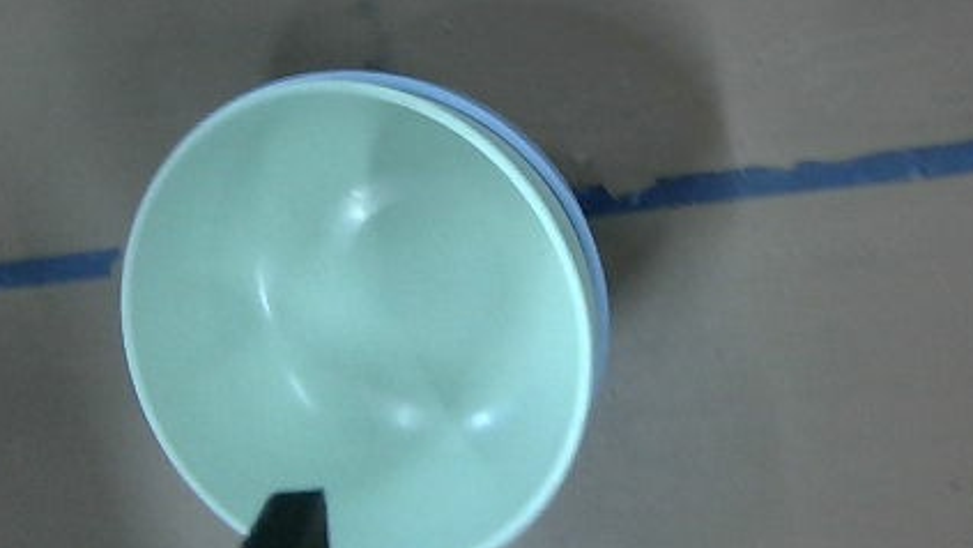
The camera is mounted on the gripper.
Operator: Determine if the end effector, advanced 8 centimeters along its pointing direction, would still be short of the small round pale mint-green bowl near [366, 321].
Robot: yes
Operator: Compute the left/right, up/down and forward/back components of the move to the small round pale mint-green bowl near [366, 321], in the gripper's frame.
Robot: 77 millimeters left; 20 millimeters down; 180 millimeters forward
